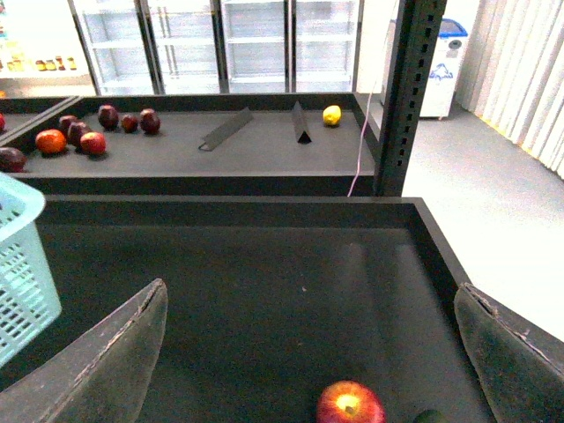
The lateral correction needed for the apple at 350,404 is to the right.
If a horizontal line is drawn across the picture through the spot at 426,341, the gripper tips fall above it.
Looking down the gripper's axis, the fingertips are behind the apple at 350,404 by 0.165 metres.
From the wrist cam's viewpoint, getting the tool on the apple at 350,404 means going down.
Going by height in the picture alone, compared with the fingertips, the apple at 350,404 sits lower.
